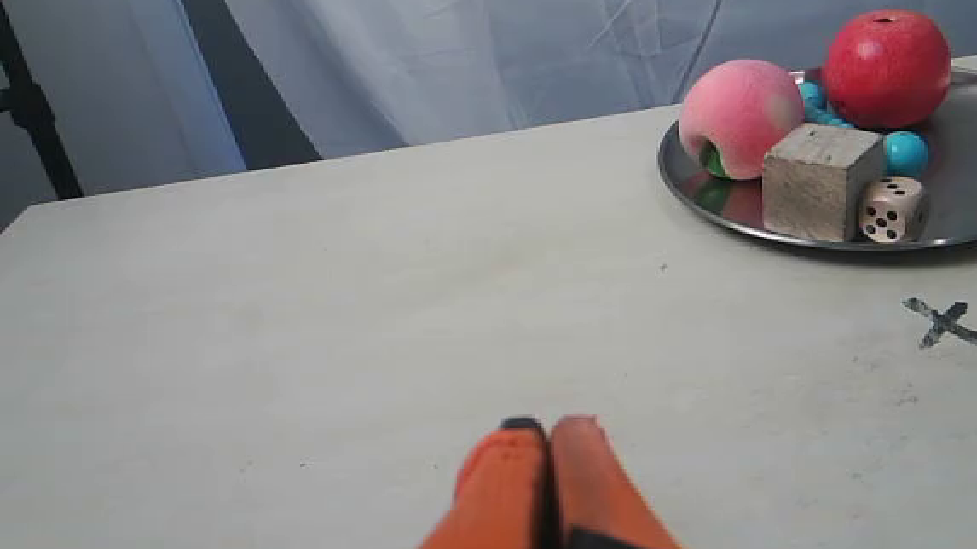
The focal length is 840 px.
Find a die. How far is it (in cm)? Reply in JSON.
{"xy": [892, 202], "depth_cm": 45.4}
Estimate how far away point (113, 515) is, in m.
0.39
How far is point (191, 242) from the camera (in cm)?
61.0
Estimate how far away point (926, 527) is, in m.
0.31
